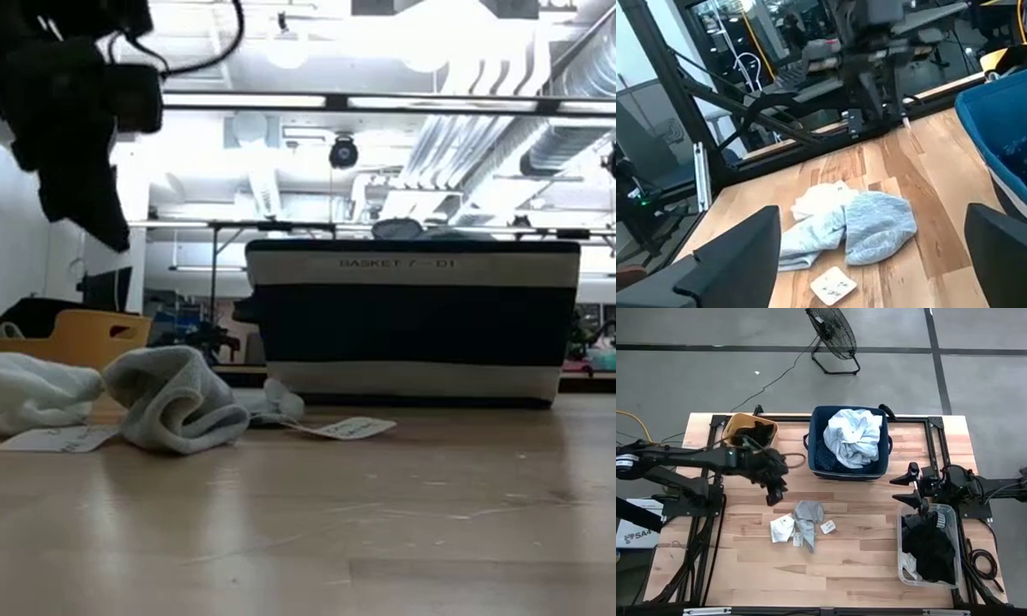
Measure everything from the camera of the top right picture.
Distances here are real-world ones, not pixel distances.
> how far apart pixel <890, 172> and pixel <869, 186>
4.3 cm
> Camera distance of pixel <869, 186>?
54.6 cm
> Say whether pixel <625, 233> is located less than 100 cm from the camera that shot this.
No
